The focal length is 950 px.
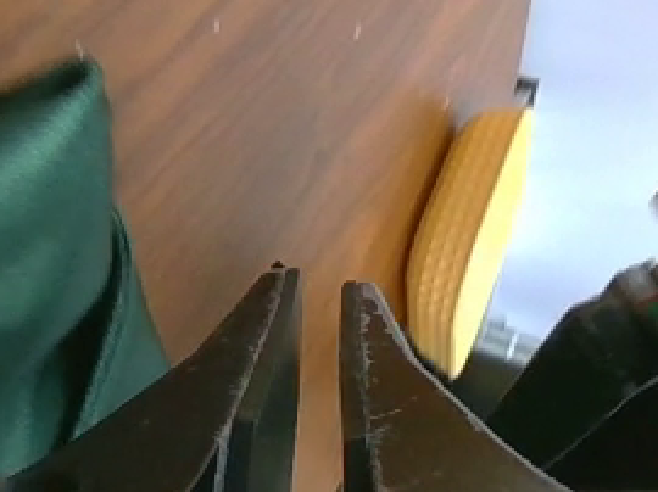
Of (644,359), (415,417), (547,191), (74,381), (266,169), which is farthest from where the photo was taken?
(547,191)

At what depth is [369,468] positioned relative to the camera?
0.078m

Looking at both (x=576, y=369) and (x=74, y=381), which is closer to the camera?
(x=74, y=381)

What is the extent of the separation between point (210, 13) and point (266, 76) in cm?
4.4

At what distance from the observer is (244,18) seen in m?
0.225

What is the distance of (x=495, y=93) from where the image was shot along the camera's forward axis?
64.7 centimetres

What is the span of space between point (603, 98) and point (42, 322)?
704 mm

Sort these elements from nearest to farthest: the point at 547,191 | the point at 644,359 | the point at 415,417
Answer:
the point at 415,417, the point at 644,359, the point at 547,191

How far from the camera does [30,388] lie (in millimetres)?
151

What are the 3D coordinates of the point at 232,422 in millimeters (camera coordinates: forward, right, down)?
(90, -9, 16)

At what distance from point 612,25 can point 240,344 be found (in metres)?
0.681

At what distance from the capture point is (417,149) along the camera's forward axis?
45.3 centimetres

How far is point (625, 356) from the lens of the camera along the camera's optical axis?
0.190 metres

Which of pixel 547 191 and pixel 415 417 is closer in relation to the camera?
pixel 415 417

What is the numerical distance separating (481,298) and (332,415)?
161mm

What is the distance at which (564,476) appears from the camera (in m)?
0.203

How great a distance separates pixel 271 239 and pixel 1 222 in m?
0.178

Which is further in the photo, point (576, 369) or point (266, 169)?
point (266, 169)

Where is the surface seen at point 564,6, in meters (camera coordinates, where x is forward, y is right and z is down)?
(0.730, 0.187, -0.190)

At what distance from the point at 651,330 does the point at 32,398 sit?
0.118 metres

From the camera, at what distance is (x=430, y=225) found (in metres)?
0.488

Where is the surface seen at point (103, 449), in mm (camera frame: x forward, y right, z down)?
(83, -19, 17)

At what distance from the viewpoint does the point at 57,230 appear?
0.130 meters
